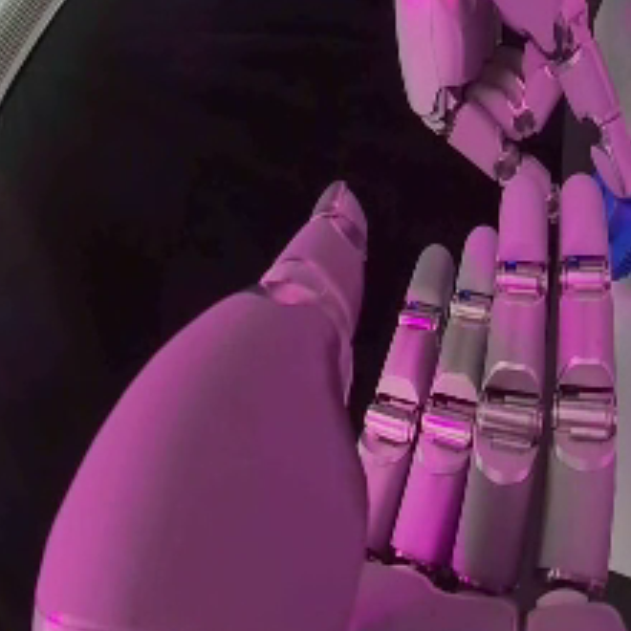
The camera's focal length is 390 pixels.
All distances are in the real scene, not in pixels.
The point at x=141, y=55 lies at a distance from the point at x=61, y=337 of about 55.7 centimetres.
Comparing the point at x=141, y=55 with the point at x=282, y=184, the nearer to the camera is the point at x=282, y=184.
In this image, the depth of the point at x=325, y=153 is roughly 64.3 centimetres.
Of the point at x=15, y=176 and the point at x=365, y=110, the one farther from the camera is the point at x=15, y=176.
